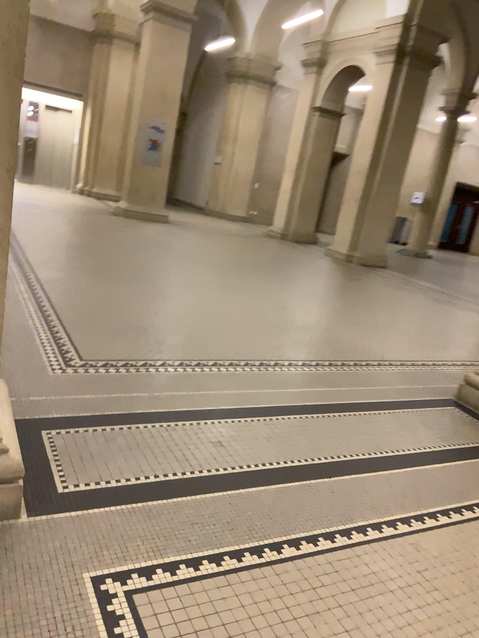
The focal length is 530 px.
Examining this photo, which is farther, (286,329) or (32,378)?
(286,329)

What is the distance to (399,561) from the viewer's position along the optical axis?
1.94 metres

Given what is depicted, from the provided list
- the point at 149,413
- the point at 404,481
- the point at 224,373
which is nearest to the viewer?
the point at 404,481

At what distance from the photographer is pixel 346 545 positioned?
1.96 metres

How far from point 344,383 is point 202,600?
88.7 inches

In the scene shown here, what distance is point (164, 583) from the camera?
63.4 inches

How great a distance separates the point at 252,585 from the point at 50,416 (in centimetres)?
126

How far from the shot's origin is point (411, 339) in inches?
196

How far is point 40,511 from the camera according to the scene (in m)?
1.82

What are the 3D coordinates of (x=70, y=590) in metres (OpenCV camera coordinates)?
(-0.48, 0.80, 1.52)

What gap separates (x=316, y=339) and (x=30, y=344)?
2332 mm

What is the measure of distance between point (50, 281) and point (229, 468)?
3.01 m

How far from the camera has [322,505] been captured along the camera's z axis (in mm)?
2182

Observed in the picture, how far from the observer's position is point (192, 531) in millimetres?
1872

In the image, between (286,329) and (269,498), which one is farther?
(286,329)

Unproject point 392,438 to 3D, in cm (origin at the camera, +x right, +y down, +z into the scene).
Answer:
(85, 70, 294)

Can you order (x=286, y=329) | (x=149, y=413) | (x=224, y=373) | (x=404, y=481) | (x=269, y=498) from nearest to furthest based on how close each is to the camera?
(x=269, y=498) → (x=404, y=481) → (x=149, y=413) → (x=224, y=373) → (x=286, y=329)

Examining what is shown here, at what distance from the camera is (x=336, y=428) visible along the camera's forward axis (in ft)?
9.70

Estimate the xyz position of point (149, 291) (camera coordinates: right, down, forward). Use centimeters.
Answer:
(-83, -19, 498)

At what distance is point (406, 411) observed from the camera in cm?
340

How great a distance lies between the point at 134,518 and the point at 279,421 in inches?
47.0

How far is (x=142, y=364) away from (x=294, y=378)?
3.32ft
